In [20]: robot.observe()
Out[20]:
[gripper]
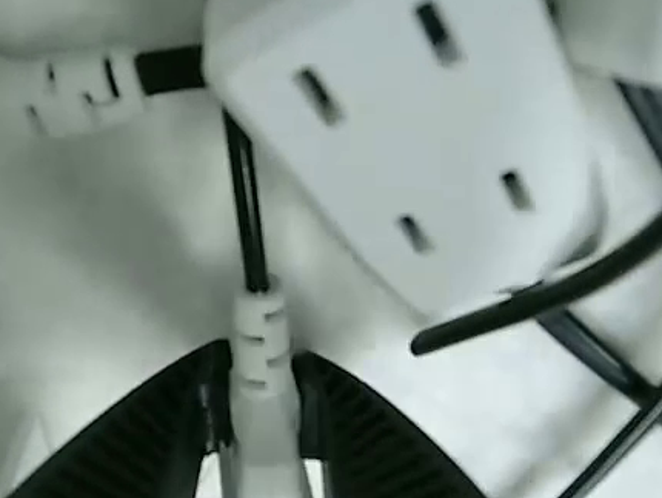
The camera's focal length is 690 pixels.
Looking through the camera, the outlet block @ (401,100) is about 0.068m away.
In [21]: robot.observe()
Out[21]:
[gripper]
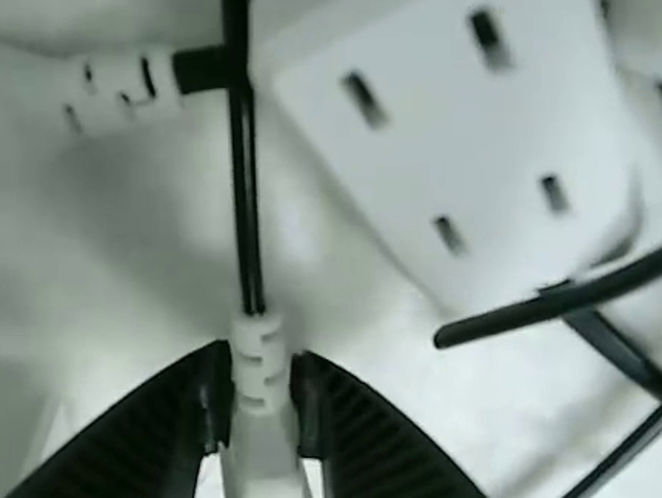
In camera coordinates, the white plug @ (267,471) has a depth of 0.113m.
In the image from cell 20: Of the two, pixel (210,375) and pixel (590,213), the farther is pixel (210,375).
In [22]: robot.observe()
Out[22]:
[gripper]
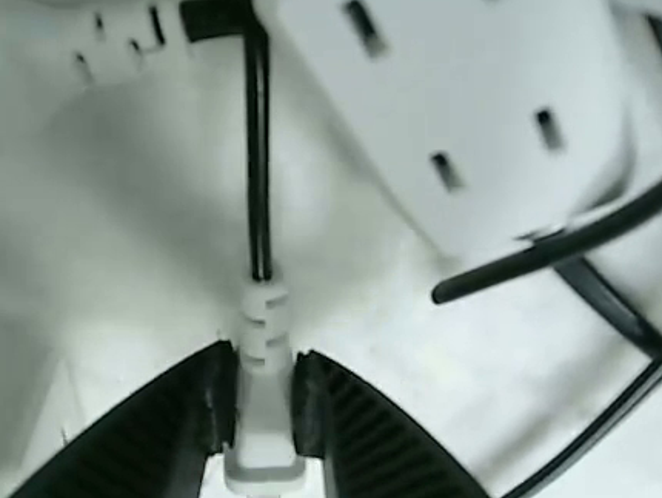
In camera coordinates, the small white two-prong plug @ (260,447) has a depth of 0.120m.
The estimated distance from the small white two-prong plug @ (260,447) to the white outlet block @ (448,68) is 0.075m.
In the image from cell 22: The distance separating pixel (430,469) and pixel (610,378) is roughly 0.050m.
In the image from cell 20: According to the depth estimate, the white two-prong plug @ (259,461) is 0.111m from the camera.
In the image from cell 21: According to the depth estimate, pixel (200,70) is 0.088m from the camera.
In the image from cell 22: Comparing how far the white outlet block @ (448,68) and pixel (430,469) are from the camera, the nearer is the white outlet block @ (448,68).
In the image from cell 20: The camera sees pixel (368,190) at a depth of 0.075m.
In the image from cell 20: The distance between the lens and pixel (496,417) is 0.126m.
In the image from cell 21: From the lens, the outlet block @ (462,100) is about 0.068m away.
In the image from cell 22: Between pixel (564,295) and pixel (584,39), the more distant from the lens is pixel (564,295).
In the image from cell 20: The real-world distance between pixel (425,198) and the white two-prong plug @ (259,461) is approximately 0.057m.
